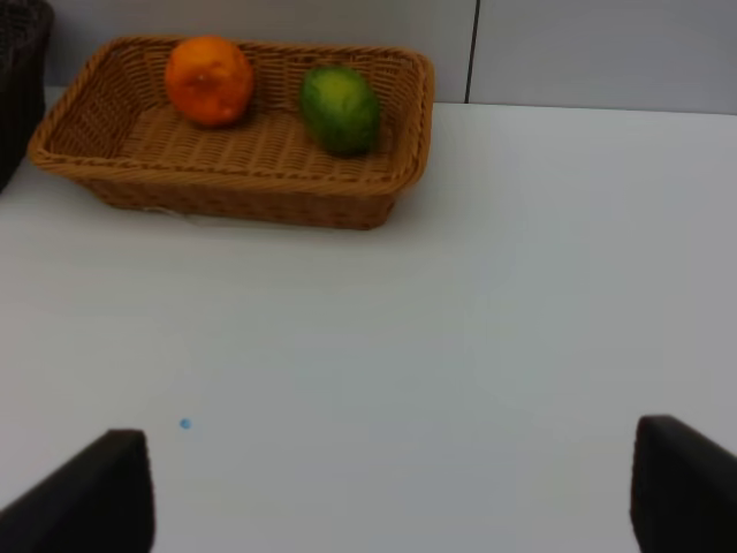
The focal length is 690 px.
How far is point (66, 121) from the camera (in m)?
0.546
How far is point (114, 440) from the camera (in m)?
0.110
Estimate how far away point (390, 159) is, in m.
0.589
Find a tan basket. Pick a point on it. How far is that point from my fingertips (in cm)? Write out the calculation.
Where the fingertips would meet: at (394, 459), depth ≈ 12.0 cm
Tan basket: at (230, 194), depth ≈ 51.9 cm
Forward = object depth - fingertip depth = 51.9 - 12.0 = 39.9 cm
Right of the fingertips ≈ -10.6 cm
Down from the fingertips ≈ -9.6 cm
Total distance = √(forward² + right² + down²) = √(39.9² + (-10.6)² + (-9.6)²) = 42.4 cm
